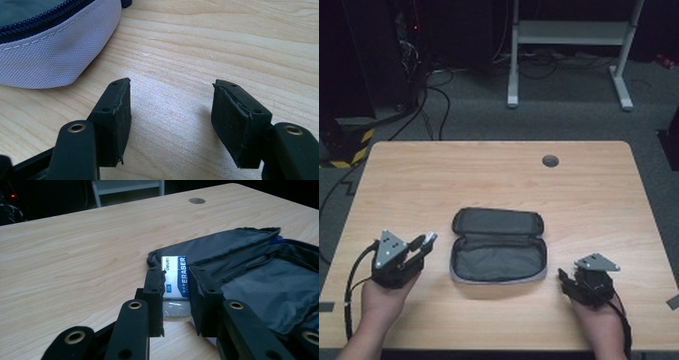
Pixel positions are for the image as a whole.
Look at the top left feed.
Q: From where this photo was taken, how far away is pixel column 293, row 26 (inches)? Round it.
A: around 6 in
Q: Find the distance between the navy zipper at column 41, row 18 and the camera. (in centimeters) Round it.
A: around 8 cm
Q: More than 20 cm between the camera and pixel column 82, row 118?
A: no
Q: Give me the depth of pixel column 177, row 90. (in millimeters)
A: around 119 mm
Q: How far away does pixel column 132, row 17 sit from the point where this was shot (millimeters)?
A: around 149 mm
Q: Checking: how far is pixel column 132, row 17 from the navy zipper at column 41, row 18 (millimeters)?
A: around 82 mm
